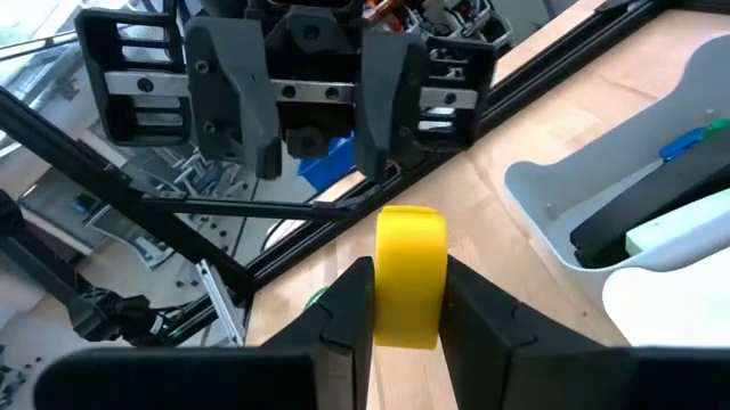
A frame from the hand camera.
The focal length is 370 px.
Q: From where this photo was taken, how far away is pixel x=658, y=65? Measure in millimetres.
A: 399mm
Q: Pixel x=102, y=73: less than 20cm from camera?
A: Yes
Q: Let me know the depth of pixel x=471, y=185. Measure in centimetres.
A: 46.7cm
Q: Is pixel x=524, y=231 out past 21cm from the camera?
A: Yes
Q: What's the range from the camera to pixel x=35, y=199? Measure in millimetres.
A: 3758mm
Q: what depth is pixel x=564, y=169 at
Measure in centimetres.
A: 31.6cm
